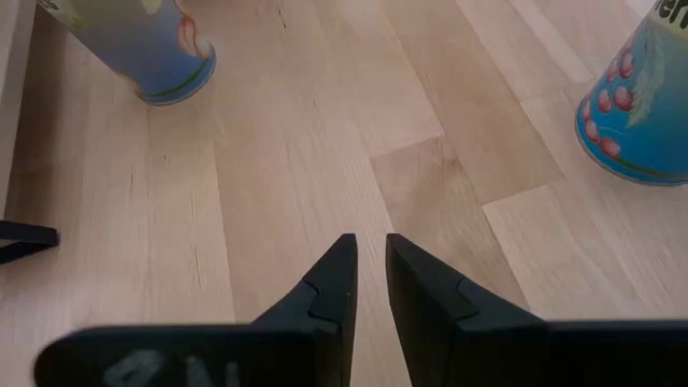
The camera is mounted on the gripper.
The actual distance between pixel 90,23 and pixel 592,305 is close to 29.2 centimeters.
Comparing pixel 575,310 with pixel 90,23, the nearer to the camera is pixel 575,310.
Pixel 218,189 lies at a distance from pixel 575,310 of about 19.9 centimeters.
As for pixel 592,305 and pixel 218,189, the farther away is pixel 218,189.
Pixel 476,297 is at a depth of 6.6 centimeters.
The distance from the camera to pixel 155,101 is 24.9 centimeters.
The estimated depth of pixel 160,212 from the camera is 21.5 centimeters.
